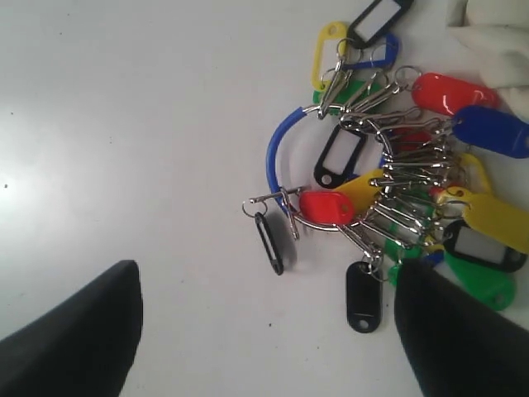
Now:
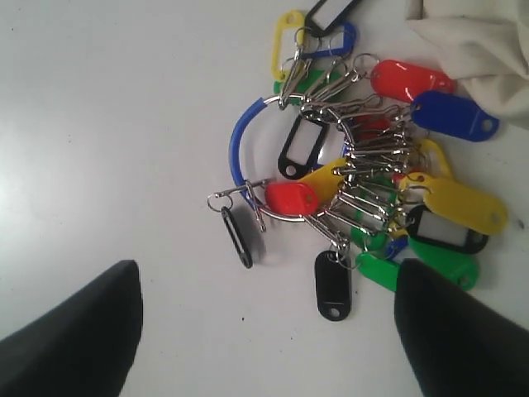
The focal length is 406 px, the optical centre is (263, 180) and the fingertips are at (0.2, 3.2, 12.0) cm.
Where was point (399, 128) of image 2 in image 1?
[439, 141]
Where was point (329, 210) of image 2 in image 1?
[364, 221]
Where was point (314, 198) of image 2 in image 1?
[349, 207]
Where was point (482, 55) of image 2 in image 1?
[523, 65]
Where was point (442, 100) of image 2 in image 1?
[485, 115]
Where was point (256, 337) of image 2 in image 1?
[282, 344]
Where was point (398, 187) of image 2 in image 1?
[437, 201]
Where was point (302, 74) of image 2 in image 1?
[343, 85]
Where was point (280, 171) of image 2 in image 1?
[316, 180]
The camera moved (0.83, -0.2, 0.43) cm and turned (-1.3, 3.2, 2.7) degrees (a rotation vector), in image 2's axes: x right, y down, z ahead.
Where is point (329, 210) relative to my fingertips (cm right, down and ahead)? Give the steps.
In image 1: (364, 221)
Lens distortion: small, but the shift is too small to rely on once the turn is undone
Estimated depth ≈ 25.3 cm
Right of the camera = (x − centre x) × depth ÷ focal length = (329 − 263) × 25.3 ÷ 406 = 4.1 cm
Down from the camera = (y − centre y) × depth ÷ focal length = (210 − 180) × 25.3 ÷ 406 = 1.9 cm
From the fingertips = (right, down, depth) − fingertips = (4.1, 1.9, 25.3) − (0.2, 3.2, 12.0) = (3.9, -1.3, 13.3) cm
Between the fingers? no
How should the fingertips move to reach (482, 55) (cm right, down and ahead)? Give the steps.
In image 1: (523, 65)
Lens distortion: small
Without the rotation = (523, 65) rotated by (1.3, -3.2, -2.7) degrees = (488, 48)
Shift in y = 48 − 55 = -7 px, too small to triangulate
Estimated depth ≈ 19.5 cm
Right of the camera ≈ 10.4 cm
Down from the camera ≈ -5.9 cm
From the fingertips = (right, down, depth) − fingertips = (10.4, -5.9, 19.5) − (0.2, 3.2, 12.0) = (10.2, -9.1, 7.5) cm
Between the fingers? no
